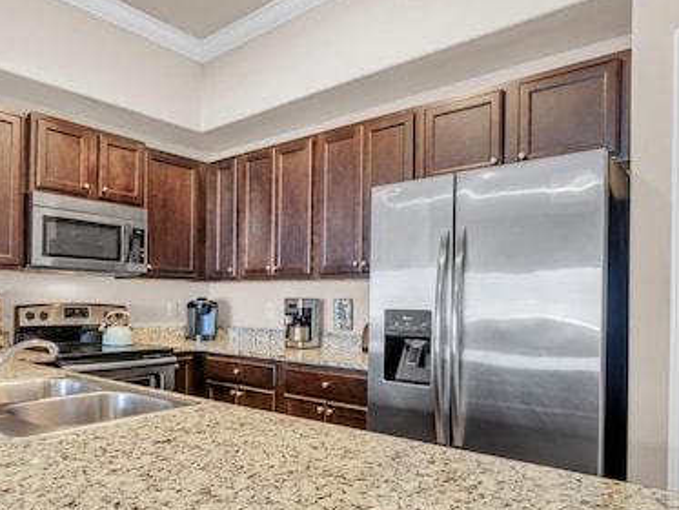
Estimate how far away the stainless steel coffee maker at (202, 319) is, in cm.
410.2
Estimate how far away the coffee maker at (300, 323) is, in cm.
368.6
